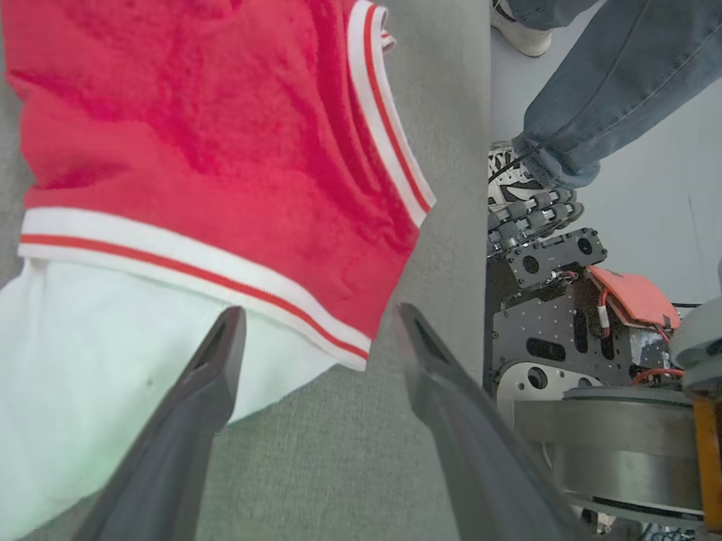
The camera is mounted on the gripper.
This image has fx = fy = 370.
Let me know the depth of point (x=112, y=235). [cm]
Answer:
13.0 cm
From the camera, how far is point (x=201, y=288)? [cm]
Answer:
13.9 cm
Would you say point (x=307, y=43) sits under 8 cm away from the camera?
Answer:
no
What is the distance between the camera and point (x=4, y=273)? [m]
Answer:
0.118 m
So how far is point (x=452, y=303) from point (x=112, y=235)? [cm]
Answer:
15.8 cm
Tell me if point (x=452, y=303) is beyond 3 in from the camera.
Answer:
yes
